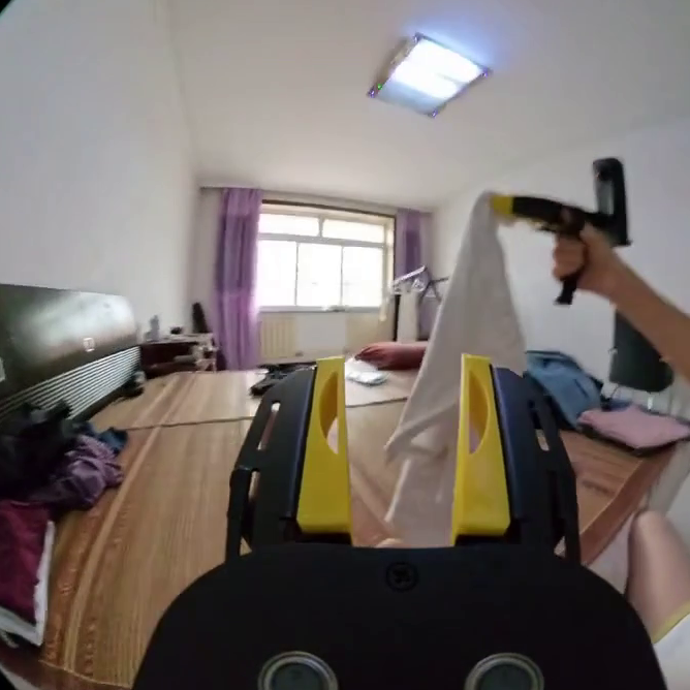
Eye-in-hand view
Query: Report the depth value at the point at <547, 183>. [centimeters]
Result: 315.4 centimeters
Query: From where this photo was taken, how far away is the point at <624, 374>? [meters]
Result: 1.998 meters
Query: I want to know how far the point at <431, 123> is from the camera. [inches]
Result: 122.0 inches
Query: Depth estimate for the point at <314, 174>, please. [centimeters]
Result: 440.9 centimeters
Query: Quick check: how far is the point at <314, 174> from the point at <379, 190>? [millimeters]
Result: 1286 millimeters
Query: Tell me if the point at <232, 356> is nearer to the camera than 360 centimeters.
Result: nope
